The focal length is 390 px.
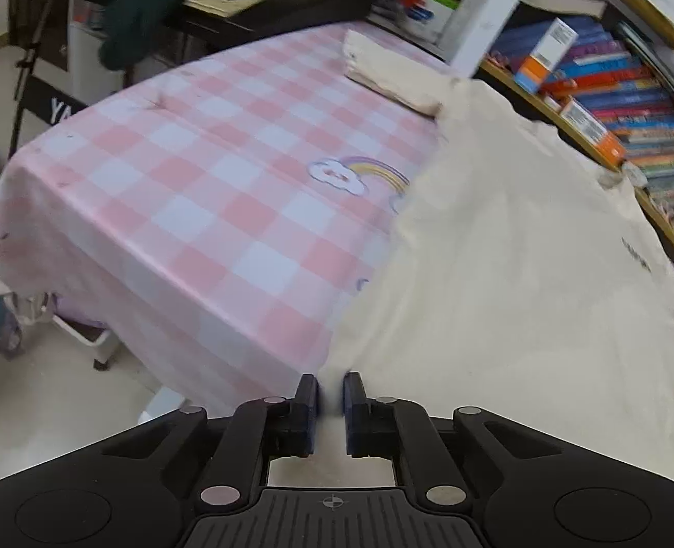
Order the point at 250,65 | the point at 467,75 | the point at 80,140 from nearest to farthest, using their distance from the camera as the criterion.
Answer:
1. the point at 80,140
2. the point at 250,65
3. the point at 467,75

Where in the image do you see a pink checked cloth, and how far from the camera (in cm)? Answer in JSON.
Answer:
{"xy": [190, 201], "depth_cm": 18.9}

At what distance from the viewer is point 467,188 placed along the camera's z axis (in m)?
0.299

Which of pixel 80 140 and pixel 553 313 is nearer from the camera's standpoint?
pixel 80 140

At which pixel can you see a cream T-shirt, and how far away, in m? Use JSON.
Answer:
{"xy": [515, 269], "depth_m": 0.255}

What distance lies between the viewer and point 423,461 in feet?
0.225

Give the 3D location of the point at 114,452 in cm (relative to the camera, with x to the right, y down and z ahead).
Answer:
(-4.9, 3.9, 6.7)

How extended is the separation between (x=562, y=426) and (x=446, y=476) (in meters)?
0.174

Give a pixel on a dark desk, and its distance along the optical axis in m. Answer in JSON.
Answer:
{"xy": [286, 18], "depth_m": 0.390}

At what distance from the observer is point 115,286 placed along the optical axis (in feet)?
0.604

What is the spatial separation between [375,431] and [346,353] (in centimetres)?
6.8

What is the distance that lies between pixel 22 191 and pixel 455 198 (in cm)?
30.1

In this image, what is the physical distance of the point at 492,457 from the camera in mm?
67

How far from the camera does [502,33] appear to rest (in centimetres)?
55.3

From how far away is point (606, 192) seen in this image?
0.509 metres

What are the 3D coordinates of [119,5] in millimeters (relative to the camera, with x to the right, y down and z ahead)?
(-263, -330, 325)

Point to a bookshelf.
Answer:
(641, 105)

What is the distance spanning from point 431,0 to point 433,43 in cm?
8.7

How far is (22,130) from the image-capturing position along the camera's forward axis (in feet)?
2.327

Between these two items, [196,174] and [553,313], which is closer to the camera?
[196,174]

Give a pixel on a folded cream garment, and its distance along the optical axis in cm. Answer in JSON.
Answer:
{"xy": [391, 71], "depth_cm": 42.1}

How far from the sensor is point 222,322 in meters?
0.160
